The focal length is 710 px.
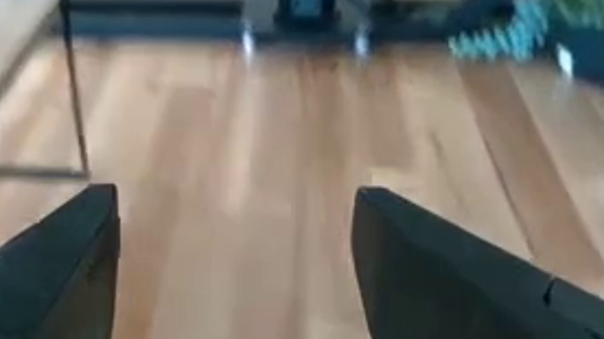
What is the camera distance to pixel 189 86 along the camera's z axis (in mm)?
627

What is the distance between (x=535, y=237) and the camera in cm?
48.6

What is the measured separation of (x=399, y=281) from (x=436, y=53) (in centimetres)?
61.9

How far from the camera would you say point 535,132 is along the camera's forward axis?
586 millimetres

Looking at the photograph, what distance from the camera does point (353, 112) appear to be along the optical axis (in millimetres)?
601

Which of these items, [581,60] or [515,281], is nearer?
[515,281]

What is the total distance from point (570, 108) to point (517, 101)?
1.56 inches

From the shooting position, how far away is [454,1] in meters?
0.713

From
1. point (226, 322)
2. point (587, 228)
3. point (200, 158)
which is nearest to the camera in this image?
point (226, 322)

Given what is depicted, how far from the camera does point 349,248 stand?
468 millimetres

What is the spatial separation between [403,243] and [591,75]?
596mm

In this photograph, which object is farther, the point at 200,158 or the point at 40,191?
the point at 200,158

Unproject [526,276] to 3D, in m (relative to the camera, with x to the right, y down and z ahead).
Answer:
(0.023, 0.011, 0.082)

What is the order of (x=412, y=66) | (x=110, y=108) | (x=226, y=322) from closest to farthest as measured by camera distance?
1. (x=226, y=322)
2. (x=110, y=108)
3. (x=412, y=66)

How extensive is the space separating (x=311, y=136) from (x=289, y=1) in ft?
0.581

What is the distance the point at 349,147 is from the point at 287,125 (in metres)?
0.055

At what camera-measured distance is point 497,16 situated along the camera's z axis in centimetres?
69.1

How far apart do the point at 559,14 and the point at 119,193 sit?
0.389 metres

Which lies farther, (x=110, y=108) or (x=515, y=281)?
(x=110, y=108)

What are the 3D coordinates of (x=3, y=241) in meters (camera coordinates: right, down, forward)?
(-0.199, 0.049, 0.454)

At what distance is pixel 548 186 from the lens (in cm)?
52.9

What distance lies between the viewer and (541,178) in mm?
538

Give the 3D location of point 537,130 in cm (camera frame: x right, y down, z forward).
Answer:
(18.0, -3.3, 58.9)
